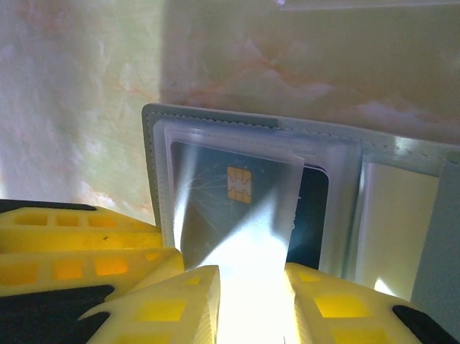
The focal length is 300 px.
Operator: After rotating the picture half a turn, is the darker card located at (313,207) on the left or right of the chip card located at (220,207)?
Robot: left
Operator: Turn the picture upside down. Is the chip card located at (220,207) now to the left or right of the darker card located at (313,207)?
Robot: right
